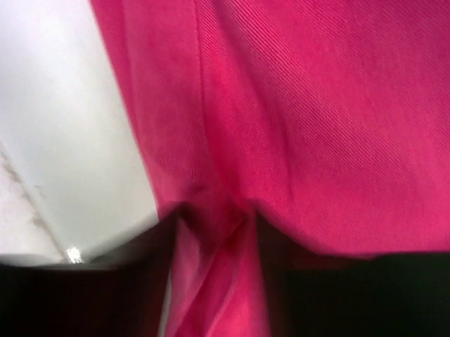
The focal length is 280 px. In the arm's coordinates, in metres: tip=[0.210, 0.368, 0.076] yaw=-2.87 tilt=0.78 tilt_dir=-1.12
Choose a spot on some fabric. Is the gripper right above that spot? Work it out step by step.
Fabric: at (302, 110)
Spot straight below the gripper: (222, 200)
Offset right in the picture ≈ 0.045 m
Offset up in the picture ≈ 0.051 m
Picture right, in the arm's axes = (cos(yaw), sin(yaw)) = (cos(-2.87), sin(-2.87)) = (-0.963, -0.268)
Picture up, in the arm's axes = (-sin(yaw), cos(yaw)) = (0.268, -0.963)
Move = offset right · picture right + offset up · picture up = 0.045 · (-0.963, -0.268) + 0.051 · (0.268, -0.963) = (-0.030, -0.061) m
Goal = tip + move = (0.210, 0.368) + (-0.030, -0.061) = (0.180, 0.307) m
Distance to move = √((-0.030)² + (-0.061)²) = 0.068 m
Lined up (within 0.02 m)? 0.068 ≥ 0.02, so no
